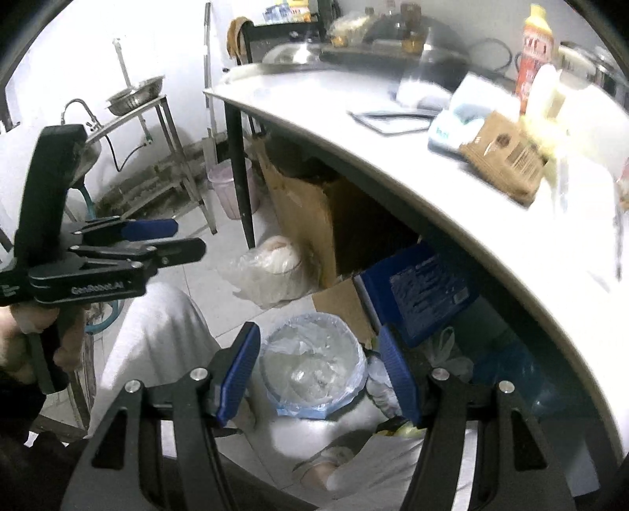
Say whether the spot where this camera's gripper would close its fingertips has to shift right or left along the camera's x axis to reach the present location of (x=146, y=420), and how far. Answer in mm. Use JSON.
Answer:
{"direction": "left", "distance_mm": 57}

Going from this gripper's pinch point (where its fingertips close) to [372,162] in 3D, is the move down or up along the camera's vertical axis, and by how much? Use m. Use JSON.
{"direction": "up", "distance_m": 0.101}

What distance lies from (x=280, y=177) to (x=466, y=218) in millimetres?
626

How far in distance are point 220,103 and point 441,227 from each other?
62.53 inches

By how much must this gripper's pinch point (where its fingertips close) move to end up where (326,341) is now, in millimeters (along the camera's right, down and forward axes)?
(21, 170, 485)

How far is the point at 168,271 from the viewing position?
3.413 feet

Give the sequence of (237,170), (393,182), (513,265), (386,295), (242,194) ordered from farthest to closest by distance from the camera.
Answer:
(242,194) → (237,170) → (386,295) → (393,182) → (513,265)

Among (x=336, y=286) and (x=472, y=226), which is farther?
(x=336, y=286)

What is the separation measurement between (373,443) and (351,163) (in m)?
0.510

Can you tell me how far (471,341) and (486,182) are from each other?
2.069ft

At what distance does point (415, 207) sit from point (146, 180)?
1710mm

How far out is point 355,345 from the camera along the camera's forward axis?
50.2 cm

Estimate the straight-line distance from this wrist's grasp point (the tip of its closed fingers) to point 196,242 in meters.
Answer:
0.109

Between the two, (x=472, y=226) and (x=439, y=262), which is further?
(x=439, y=262)

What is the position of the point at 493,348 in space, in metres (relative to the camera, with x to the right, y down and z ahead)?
(0.521, 0.253, 0.546)

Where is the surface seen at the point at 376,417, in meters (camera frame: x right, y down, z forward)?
(0.174, 0.467, 0.606)

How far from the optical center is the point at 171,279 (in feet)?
3.305

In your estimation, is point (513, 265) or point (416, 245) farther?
point (416, 245)

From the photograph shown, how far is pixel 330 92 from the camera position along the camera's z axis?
0.279 metres

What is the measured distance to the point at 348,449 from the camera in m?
0.499

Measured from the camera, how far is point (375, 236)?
0.725 meters

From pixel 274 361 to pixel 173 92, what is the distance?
1.522 m

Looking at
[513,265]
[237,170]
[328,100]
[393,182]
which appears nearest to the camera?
[513,265]

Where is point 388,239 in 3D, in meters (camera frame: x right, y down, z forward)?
(0.231, -0.076, 0.771)

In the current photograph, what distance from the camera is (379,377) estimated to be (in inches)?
19.00

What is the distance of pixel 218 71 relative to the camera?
1015 millimetres

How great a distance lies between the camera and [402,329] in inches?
16.44
